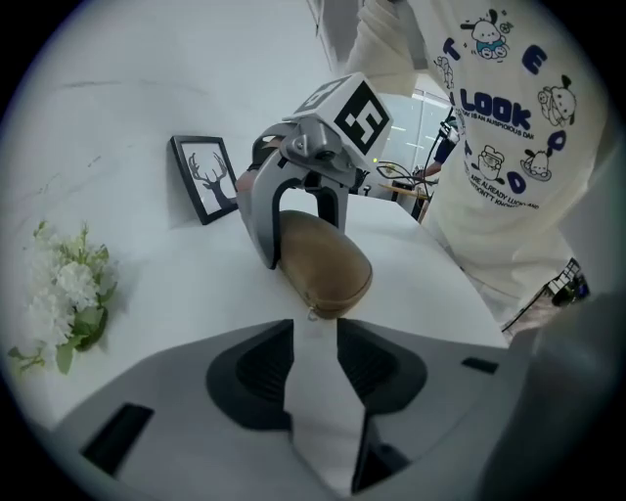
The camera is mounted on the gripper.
- the spot at pixel x=330, y=298 z-depth: 10.9 centimetres.
- direct distance the spot at pixel x=226, y=216–the spot at pixel x=282, y=171: 28.6 centimetres.
- the spot at pixel x=309, y=370 camera depth: 9.7 centimetres.
- sensor-to-spot at pixel x=181, y=307 distance: 12.2 centimetres.
- depth difference (the spot at pixel x=226, y=216 farther than the spot at pixel x=203, y=289): 18.3 centimetres.
- distant one of the spot at pixel x=282, y=171, the spot at pixel x=415, y=278: The spot at pixel x=415, y=278.
